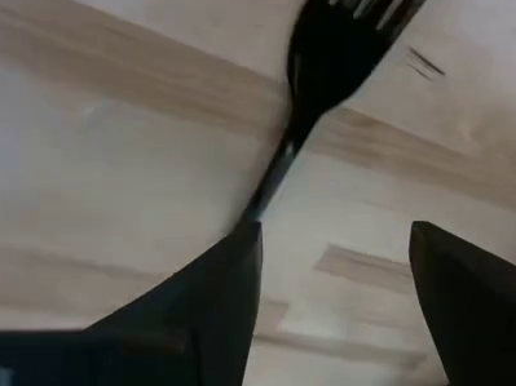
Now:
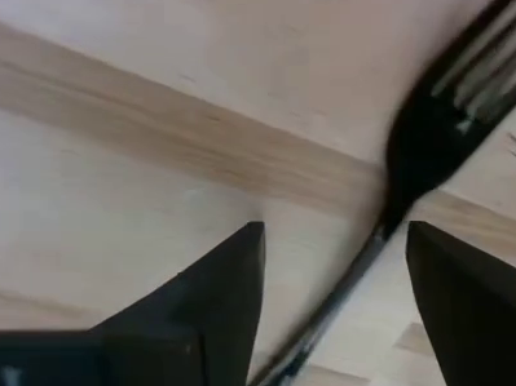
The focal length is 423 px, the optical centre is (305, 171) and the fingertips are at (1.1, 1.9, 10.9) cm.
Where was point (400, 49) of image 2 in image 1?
out of view
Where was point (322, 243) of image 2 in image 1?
[229, 161]
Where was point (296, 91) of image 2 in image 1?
out of view
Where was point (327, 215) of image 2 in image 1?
[232, 132]
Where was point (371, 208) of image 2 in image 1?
[276, 124]
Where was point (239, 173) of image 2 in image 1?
[141, 90]
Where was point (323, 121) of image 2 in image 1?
[225, 34]
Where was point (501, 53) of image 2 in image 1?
out of view
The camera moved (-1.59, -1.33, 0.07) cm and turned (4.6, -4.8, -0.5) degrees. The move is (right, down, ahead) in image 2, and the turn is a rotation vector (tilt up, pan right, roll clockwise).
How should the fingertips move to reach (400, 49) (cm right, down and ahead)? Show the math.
Match in image 1: out of view, so can't triangulate
Depth by eye ≈ 9.8 cm
Right of the camera = (x - centre x) × depth / focal length = (400 - 305) × 9.8 / 423 = 2.2 cm
Down from the camera = (y - centre y) × depth / focal length = (49 - 171) × 9.8 / 423 = -2.8 cm
From the fingertips = (right, down, depth) - fingertips = (2.2, -2.8, 9.8) - (1.1, 1.9, 10.9) = (1.1, -4.7, -1.1) cm
Between the fingers? no
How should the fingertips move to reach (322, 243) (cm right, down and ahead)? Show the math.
Match in image 1: (229, 161)
Lens distortion: small
Without the rotation = (229, 161) rotated by (-4.6, 4.8, 0.5) degrees = (265, 194)
Parallax in x = 265 - 322 = -57 px
Pixels from centre = 265 - 305 = -40 px
Depth = (focal length × move right - pixels from centre × move ahead) / parallax = (423 × (-1.59) - (-40) × 0.07) / (-57) = (-672.57 - (-2.8)) / (-57) = -669.77 / (-57) = 11.8 cm
Right of the camera = (x - centre x) × depth / focal length = (322 - 305) × 11.8 / 423 = 0.5 cm
Down from the camera = (y - centre y) × depth / focal length = (243 - 171) × 11.8 / 423 = 2.0 cm
From the fingertips = (right, down, depth) - fingertips = (0.5, 2.0, 11.8) - (1.1, 1.9, 10.9) = (-0.6, 0.1, 0.9) cm
Between the fingers? maybe
